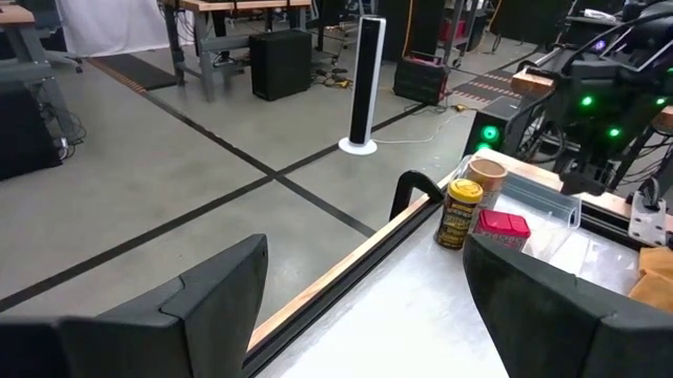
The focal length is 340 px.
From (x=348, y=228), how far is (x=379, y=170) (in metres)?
0.69

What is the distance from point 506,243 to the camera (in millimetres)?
475

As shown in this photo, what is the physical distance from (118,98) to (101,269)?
234.7cm

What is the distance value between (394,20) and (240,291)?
4.52 meters

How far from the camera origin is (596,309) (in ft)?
0.20

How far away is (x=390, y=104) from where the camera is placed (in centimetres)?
355.2

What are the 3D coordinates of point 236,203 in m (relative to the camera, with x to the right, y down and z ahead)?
(-0.610, 0.067, 2.026)

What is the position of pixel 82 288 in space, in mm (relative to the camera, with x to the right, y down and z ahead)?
(-1101, 415, 1448)

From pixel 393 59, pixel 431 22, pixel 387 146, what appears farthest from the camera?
pixel 393 59

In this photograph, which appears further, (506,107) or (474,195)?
(506,107)

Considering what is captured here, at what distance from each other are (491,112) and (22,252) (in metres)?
2.67

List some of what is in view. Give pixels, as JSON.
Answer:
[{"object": "clear plastic box", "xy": [542, 200]}]

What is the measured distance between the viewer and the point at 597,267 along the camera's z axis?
1.753 ft

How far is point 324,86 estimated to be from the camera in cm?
393.7

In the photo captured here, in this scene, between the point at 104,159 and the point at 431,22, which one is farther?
the point at 431,22

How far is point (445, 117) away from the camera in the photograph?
3358 mm

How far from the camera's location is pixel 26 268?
1510mm

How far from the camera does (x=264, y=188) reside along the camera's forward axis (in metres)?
2.17
